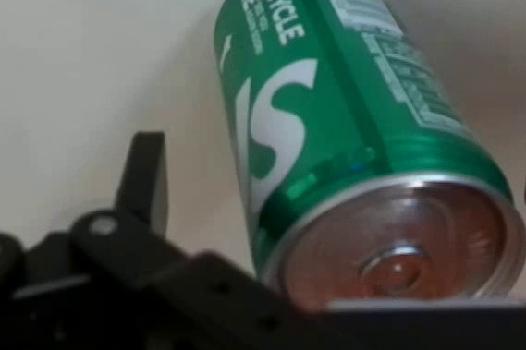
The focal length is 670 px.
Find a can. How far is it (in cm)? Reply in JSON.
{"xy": [385, 221], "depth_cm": 13.7}
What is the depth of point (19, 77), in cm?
22.7
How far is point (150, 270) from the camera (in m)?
0.100
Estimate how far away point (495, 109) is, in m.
0.257
